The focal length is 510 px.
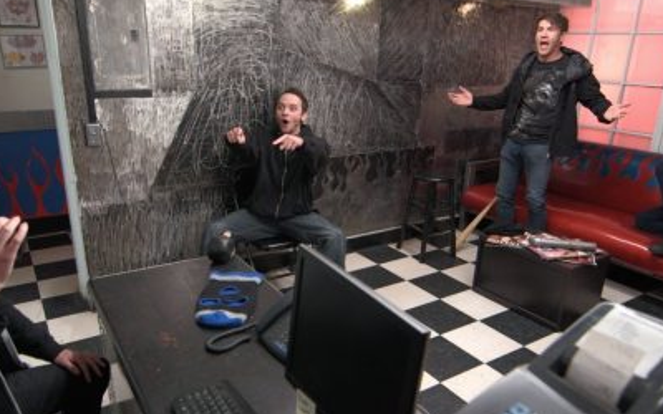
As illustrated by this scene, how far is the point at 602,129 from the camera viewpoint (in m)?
4.57

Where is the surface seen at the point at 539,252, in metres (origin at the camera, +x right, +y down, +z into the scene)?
(1.17, 0.26, 2.94)

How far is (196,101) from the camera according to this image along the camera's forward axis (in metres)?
2.89

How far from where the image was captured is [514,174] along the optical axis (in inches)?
147

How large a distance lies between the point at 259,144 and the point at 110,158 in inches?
33.1

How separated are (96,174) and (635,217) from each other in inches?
132

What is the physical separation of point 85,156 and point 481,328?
2.32 metres

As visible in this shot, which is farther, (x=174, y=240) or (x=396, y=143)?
(x=396, y=143)

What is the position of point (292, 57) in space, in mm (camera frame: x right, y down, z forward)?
(-244, -914, 3161)

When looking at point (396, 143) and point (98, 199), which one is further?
point (396, 143)

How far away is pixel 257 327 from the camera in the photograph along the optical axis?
146cm

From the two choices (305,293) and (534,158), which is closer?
(305,293)

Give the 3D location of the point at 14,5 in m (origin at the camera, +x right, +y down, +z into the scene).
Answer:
(-2.39, -1.51, 3.77)

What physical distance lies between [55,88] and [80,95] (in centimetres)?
12

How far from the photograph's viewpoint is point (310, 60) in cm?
325

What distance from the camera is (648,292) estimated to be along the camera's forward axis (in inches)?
132

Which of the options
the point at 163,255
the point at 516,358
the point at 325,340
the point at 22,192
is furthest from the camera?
the point at 22,192

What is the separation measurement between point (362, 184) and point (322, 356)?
282 centimetres

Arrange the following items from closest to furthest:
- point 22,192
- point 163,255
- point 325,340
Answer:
point 325,340 < point 163,255 < point 22,192

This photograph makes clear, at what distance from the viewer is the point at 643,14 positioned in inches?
166

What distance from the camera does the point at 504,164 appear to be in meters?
3.75

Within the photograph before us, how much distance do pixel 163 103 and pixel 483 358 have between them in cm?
214

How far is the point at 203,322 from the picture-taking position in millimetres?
1499
